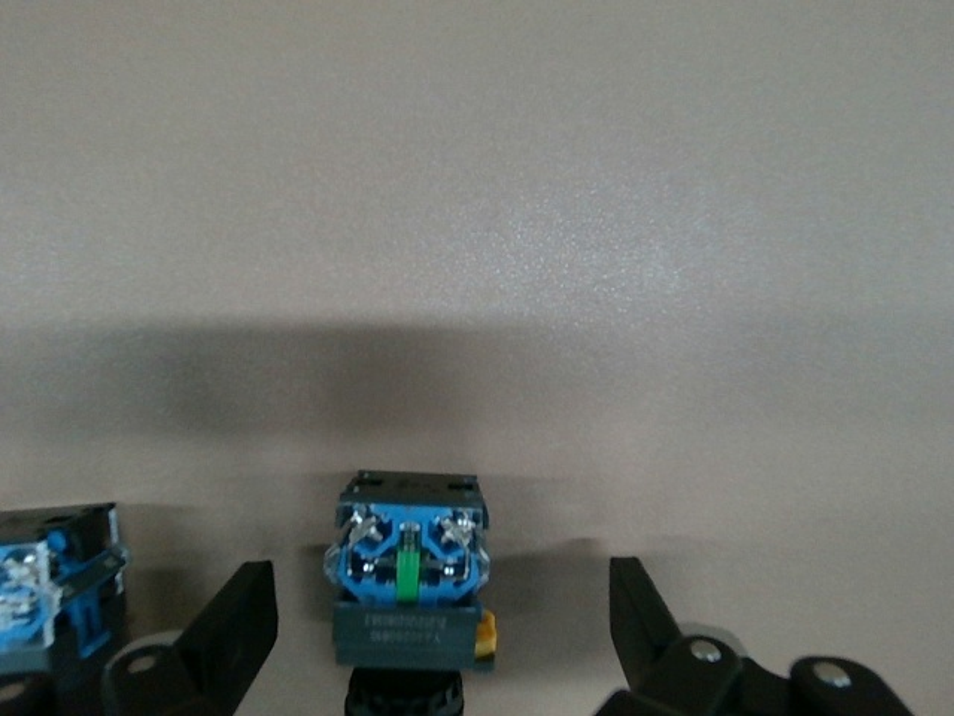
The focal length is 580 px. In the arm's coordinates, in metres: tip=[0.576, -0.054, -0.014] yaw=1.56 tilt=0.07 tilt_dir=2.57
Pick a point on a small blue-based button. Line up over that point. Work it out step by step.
Small blue-based button: pixel (406, 573)
Where the gripper would land: (442, 570)
Gap right in the picture ≈ -0.007 m
Gap up in the picture ≈ 0.011 m
Picture right, in the arm's axes = (cos(yaw), sin(yaw)) = (cos(1.56), sin(1.56)) = (0.011, 1.000)
Picture up, in the arm's axes = (-sin(yaw), cos(yaw)) = (-1.000, 0.011)
Move = gap right * picture right + gap up * picture up = -0.007 * (0.011, 1.000) + 0.011 * (-1.000, 0.011) = (-0.011, -0.007) m
Target = tip + move = (0.576, -0.054) + (-0.011, -0.007) = (0.565, -0.061) m
Length of the move = sqrt((-0.011)^2 + (-0.007)^2) = 0.013 m
Lined up already (within 0.02 m)? 0.013 < 0.02, so yes
